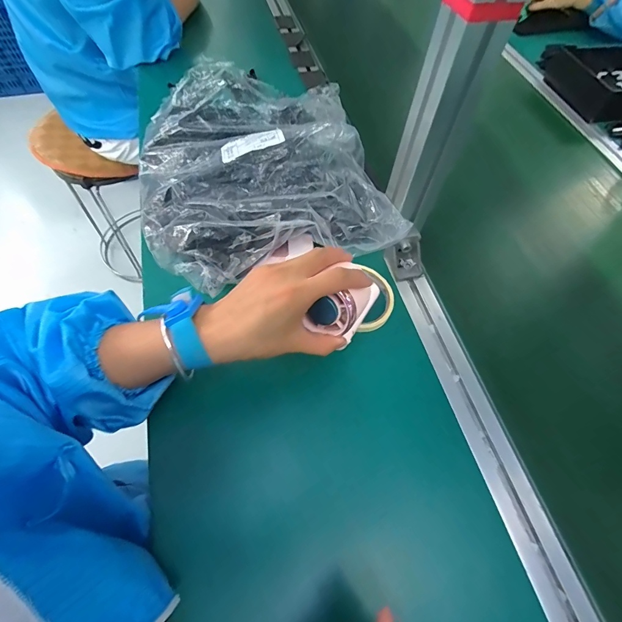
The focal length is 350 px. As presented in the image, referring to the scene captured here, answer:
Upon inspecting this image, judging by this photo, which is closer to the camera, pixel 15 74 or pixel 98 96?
pixel 98 96

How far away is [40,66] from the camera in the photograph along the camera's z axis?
713 millimetres

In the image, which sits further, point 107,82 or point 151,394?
point 107,82

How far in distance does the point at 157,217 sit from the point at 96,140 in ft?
1.97

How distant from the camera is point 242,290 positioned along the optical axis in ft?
0.93

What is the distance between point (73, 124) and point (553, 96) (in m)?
1.05

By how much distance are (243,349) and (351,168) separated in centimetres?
28.0

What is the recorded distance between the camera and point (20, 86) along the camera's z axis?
71.09 inches

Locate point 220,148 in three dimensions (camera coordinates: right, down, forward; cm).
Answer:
(-11.8, -21.3, 45.7)

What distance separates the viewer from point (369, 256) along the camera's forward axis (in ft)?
1.52

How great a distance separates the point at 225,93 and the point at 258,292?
1.190ft

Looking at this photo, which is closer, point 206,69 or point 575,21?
point 206,69

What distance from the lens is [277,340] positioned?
11.03 inches

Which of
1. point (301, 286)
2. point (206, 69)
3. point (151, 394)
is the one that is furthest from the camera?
point (206, 69)

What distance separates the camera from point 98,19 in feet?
1.98

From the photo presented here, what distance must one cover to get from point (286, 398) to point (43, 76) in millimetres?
839

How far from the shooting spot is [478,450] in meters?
0.35

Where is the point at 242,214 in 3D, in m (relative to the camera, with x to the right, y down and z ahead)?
(-0.075, -0.106, 0.385)

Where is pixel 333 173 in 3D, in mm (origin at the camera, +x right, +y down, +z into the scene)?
(27, -167, 427)

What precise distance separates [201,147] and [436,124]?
1.029 ft

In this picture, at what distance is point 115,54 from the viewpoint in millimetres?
656

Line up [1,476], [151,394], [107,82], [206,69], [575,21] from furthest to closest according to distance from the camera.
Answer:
[575,21] → [107,82] → [206,69] → [151,394] → [1,476]

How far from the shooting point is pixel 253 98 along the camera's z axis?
487 mm
